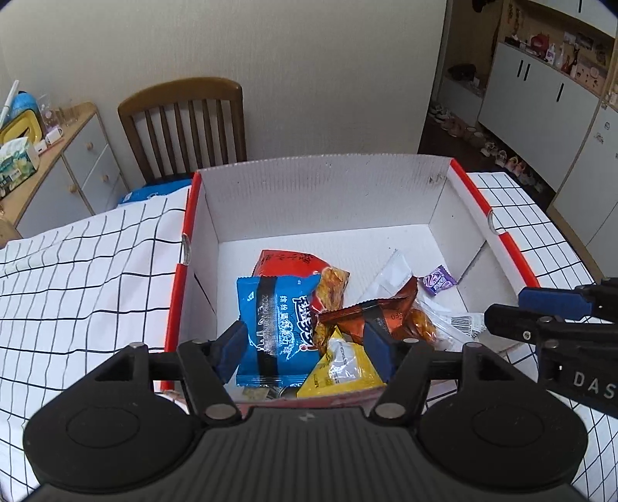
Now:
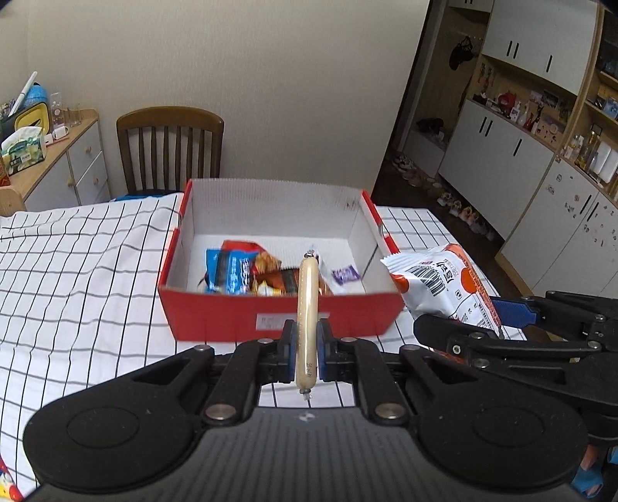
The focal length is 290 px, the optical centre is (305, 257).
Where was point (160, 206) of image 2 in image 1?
[168, 208]
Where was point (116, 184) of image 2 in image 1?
[130, 176]
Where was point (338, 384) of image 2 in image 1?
hidden
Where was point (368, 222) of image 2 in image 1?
[467, 207]
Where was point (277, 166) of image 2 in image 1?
[311, 129]
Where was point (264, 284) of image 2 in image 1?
[336, 335]
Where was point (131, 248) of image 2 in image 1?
[136, 276]
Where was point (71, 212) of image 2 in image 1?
[64, 231]
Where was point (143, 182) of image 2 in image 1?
[161, 169]
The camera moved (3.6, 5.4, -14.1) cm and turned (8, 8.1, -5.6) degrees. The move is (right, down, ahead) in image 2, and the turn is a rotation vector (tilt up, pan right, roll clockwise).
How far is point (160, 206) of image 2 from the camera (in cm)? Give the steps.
Same point in image 1: (168, 208)
Lens distortion: too large to triangulate
Depth ≈ 48.2 cm
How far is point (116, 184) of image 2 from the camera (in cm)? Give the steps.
Same point in image 1: (130, 176)
Lens distortion: too large to triangulate
Depth ≈ 103.9 cm
